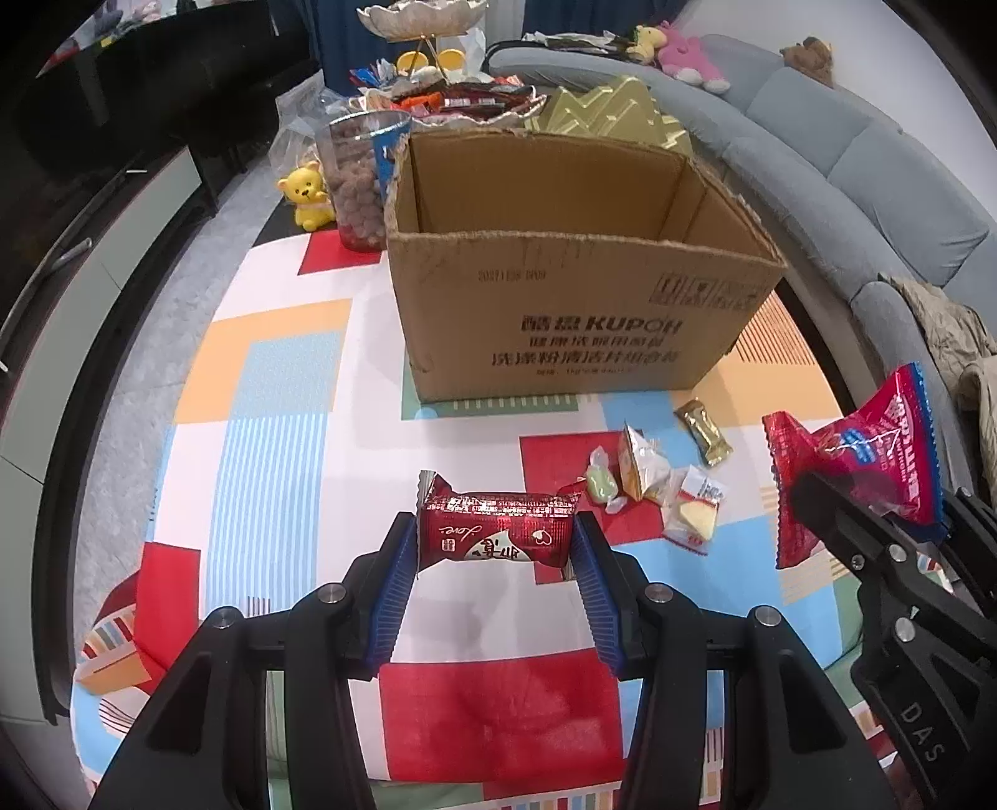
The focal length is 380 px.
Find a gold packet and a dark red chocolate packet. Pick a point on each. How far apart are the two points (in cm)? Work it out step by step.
Gold packet: pixel (704, 432), depth ≈ 27.0 cm
Dark red chocolate packet: pixel (495, 530), depth ≈ 10.9 cm
Offset across the image ≈ 16.7 cm
Depth offset = 27.0 - 10.9 = 16.1 cm
Straight-line distance = sqrt(offset across the image^2 + depth offset^2) = sqrt(16.7^2 + 16.1^2) = 23.2 cm
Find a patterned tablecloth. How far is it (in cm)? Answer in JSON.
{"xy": [280, 387], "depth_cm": 28.8}
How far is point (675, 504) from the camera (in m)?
0.247
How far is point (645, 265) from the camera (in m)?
0.169
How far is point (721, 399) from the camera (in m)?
0.298
